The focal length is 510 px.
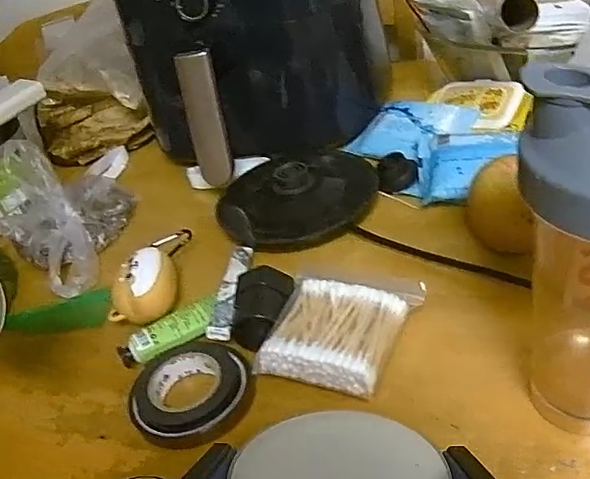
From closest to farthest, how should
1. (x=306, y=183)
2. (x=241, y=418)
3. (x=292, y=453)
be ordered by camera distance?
(x=292, y=453)
(x=241, y=418)
(x=306, y=183)

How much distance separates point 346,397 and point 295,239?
116 mm

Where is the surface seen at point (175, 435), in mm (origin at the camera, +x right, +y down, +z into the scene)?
(-62, 99, 246)

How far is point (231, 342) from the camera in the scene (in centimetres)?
29.6

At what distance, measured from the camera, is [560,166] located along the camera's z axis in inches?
5.74

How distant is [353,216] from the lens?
340mm

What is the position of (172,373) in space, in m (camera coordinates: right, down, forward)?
(-0.072, 0.076, 0.286)

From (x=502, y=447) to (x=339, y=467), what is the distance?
154 millimetres

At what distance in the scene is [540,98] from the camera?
0.150 meters

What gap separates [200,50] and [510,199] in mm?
225

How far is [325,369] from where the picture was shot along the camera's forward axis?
0.850 ft

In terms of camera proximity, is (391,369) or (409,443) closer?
(409,443)

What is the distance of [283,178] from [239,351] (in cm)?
13.3

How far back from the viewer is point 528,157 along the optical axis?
0.157m

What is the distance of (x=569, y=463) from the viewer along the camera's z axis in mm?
207

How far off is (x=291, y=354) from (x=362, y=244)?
0.342 ft

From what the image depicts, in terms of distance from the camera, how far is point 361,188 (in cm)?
35.4

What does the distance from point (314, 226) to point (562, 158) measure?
0.681ft

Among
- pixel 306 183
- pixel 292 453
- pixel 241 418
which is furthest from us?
pixel 306 183

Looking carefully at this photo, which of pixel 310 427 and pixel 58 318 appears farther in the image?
pixel 58 318

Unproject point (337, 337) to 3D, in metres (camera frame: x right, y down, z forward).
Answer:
(0.022, 0.051, 0.268)

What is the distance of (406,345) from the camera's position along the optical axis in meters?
0.279

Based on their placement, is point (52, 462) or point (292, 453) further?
point (52, 462)
